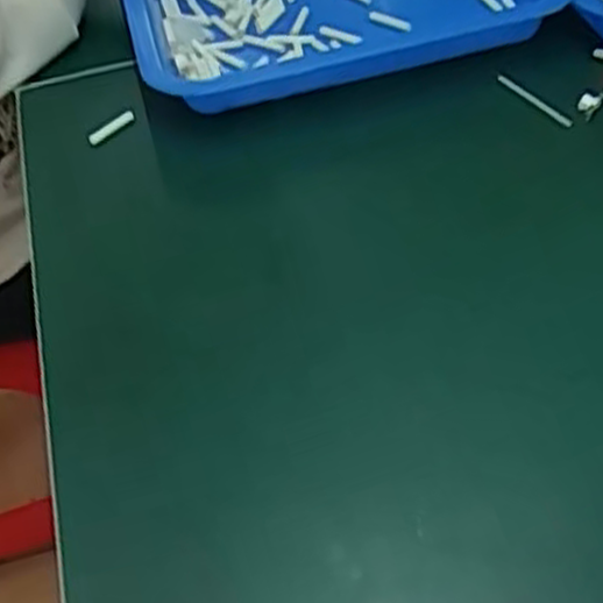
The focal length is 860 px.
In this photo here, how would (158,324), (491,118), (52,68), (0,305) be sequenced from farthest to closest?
(0,305)
(52,68)
(491,118)
(158,324)

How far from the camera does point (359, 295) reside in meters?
0.459

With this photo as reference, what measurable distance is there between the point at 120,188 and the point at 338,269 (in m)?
0.135

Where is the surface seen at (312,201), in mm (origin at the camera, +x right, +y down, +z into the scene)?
(6, -52, 466)

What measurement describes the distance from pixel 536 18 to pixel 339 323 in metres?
0.222

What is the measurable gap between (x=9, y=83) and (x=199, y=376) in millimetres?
248

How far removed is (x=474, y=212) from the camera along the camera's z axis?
0.468 metres

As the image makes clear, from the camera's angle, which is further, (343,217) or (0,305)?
(0,305)

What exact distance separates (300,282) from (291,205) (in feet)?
0.138

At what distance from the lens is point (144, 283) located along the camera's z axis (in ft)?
1.498

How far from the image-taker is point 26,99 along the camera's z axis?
56.0 centimetres

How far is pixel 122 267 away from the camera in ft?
1.527

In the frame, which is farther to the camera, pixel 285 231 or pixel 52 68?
pixel 52 68

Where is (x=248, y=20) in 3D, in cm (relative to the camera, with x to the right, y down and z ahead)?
(-3.4, -18.3, 58.7)

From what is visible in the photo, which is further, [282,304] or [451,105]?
[451,105]

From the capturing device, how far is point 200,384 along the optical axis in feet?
1.496

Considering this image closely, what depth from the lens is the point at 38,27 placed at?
0.576m

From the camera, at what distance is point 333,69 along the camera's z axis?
1.659ft

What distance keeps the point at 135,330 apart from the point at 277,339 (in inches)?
2.88

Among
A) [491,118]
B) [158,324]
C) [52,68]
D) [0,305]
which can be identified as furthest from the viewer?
[0,305]

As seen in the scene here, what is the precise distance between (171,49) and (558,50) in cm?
23.7

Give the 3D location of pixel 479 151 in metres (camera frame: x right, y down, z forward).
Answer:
(0.099, -0.083, 0.483)

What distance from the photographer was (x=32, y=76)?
0.570 metres
